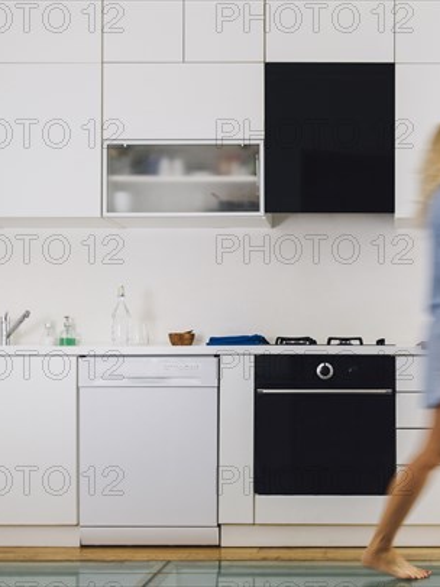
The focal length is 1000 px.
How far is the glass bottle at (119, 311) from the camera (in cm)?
459.0
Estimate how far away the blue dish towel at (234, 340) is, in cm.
425.0
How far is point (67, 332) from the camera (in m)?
4.52
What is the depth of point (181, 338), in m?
4.43
